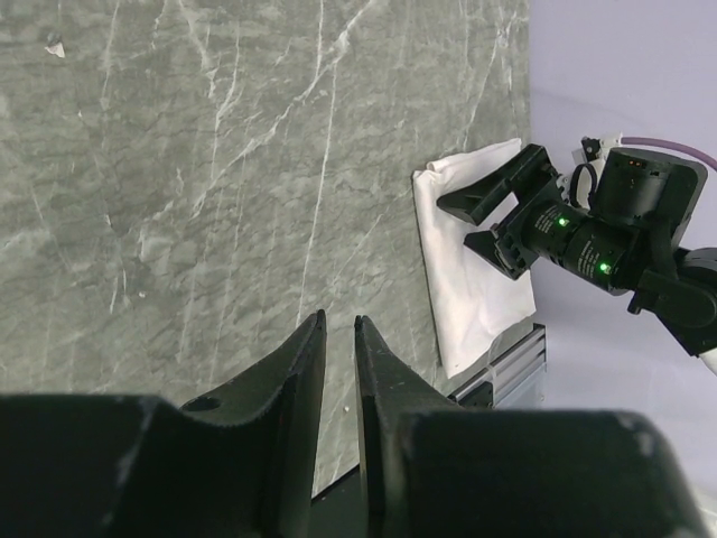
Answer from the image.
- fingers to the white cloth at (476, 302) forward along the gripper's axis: 24.8 centimeters
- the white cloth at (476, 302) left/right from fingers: 15.6 centimeters to the right
